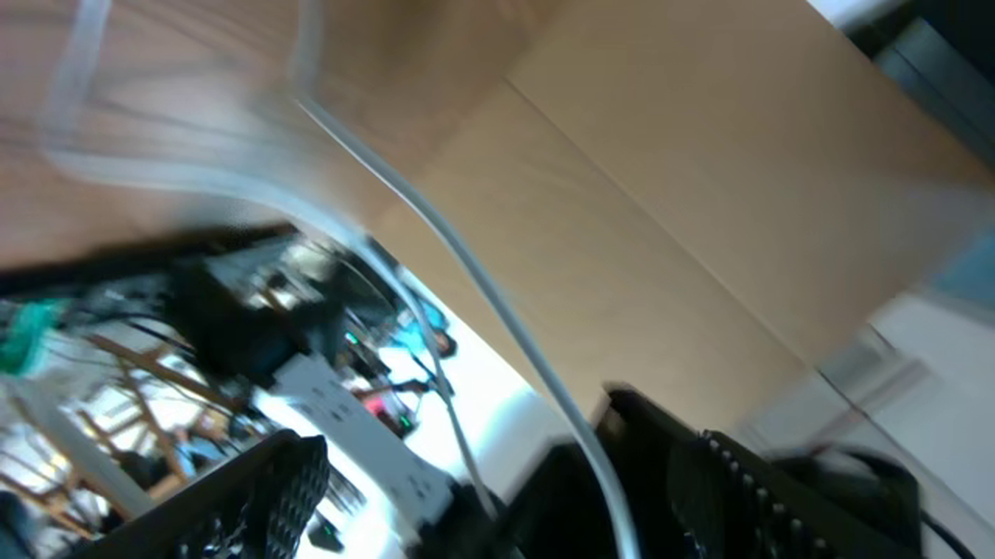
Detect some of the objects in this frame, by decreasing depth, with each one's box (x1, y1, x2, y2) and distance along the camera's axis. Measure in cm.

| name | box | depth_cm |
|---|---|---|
| white cable | [291, 0, 641, 559] | 42.4 |
| green plastic object | [0, 300, 59, 376] | 36.8 |
| white cable | [39, 0, 498, 517] | 28.3 |

